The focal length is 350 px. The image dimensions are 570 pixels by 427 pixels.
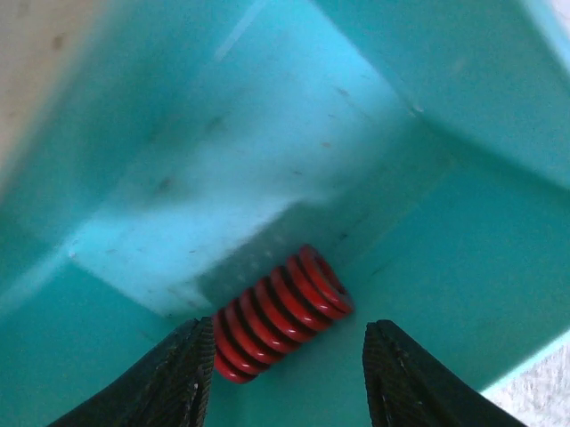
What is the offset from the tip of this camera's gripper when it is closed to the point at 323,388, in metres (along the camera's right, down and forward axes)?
(0.011, 0.025, 0.024)

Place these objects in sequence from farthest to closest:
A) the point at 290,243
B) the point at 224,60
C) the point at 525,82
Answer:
the point at 290,243, the point at 224,60, the point at 525,82

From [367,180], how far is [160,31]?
8.6cm

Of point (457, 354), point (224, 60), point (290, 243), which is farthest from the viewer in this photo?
point (290, 243)

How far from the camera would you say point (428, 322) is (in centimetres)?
10.3

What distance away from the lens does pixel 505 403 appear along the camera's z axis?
0.200 m

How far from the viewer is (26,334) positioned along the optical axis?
104 millimetres

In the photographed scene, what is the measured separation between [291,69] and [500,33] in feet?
0.219

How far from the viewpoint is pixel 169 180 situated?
125 millimetres

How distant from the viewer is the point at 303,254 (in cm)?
12.4

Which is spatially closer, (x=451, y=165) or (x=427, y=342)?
(x=427, y=342)

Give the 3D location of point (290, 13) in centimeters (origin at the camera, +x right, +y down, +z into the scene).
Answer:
(0.0, -6.4, 10.8)

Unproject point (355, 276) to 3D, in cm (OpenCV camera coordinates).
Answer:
(2.6, 2.3, 14.0)

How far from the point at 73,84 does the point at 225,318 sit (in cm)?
9.4

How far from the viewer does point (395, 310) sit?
0.115 m

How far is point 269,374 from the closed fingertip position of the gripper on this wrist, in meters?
0.057

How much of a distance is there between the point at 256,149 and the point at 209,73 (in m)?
0.029

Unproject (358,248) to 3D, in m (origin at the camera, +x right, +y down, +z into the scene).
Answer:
(0.028, 0.013, 0.143)

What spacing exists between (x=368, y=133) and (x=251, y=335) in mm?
83

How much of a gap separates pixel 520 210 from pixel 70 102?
14.6cm

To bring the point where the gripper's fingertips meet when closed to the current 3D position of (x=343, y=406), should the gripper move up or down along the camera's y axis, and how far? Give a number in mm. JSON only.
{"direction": "down", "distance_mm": 26}

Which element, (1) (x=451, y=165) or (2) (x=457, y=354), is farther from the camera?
(1) (x=451, y=165)

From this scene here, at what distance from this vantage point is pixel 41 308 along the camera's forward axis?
11.2cm

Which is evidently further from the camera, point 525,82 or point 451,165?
point 451,165

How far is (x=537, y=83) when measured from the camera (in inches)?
2.50

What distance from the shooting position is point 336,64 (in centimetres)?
11.5

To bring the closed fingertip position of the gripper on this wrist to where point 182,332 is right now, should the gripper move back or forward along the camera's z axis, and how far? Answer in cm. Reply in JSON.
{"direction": "back", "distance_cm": 1.7}
